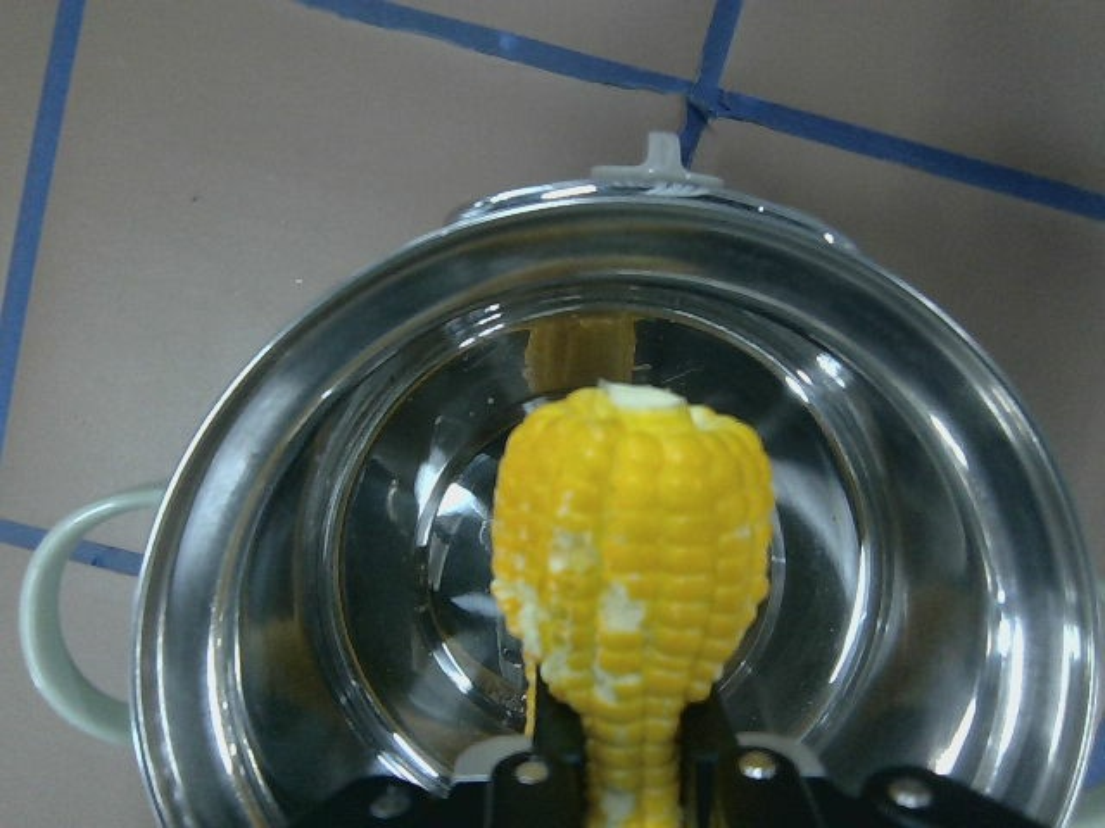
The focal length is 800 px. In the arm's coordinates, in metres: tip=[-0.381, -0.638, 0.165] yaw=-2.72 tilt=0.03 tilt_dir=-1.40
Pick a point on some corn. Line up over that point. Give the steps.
Corn: pixel (631, 525)
Going straight down, the gripper lands at: (588, 521)
Gap right in the picture ≈ 0.001 m
Gap up in the picture ≈ 0.041 m
Picture right, in the arm's axes = (cos(yaw), sin(yaw)) = (cos(-2.72), sin(-2.72)) = (-0.912, -0.409)
Picture up, in the arm's axes = (-sin(yaw), cos(yaw)) = (0.409, -0.912)
Move = gap right × picture right + gap up × picture up = 0.001 × (-0.912, -0.409) + 0.041 × (0.409, -0.912) = (0.016, -0.038) m
Goal = tip + move = (-0.381, -0.638) + (0.016, -0.038) = (-0.365, -0.676) m
Length of the move = √(0.016² + (-0.038)²) = 0.041 m
Lined up to begin with (within 0.02 m)? 0.041 ≥ 0.02, so no
